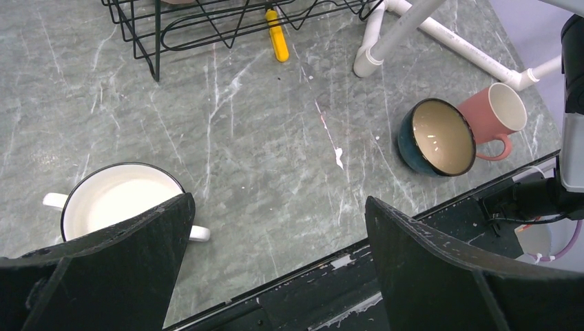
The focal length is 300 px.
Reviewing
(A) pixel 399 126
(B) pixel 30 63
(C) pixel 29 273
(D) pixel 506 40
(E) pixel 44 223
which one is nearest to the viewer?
(C) pixel 29 273

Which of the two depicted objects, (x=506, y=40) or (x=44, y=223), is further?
(x=506, y=40)

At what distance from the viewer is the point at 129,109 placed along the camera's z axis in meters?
0.353

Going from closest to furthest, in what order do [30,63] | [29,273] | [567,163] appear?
[29,273] < [30,63] < [567,163]

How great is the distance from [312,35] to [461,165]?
312 mm

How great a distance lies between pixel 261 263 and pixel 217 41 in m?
0.301

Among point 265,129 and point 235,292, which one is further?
point 265,129

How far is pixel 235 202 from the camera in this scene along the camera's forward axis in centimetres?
36.6

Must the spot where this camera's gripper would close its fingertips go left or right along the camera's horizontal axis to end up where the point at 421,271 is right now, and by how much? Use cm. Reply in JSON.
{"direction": "right", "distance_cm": 4.4}

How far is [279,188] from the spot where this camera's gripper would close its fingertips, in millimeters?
243

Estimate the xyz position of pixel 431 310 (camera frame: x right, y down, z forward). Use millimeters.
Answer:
(38, 38, 79)

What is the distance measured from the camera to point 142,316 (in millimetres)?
100

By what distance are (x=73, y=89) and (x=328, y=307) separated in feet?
1.303

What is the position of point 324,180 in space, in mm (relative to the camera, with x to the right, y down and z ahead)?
(46, 18, 419)

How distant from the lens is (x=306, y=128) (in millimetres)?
434

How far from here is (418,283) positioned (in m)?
0.087

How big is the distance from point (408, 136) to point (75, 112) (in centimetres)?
42.2

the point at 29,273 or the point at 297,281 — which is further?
the point at 297,281

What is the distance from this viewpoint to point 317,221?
1.303 feet

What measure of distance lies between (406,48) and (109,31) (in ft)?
1.624

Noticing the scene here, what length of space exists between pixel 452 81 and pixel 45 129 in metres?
0.660

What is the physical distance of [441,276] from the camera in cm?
7.4

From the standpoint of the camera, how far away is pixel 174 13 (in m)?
0.411

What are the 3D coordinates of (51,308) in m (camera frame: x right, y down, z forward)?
(-0.051, 0.030, 0.062)

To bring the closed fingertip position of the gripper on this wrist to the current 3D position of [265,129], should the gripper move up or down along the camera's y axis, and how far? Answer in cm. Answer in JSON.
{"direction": "up", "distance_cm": 7.0}

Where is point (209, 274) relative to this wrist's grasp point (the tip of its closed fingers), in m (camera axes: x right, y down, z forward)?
(-0.086, 0.103, 0.183)

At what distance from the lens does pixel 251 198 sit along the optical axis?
375mm
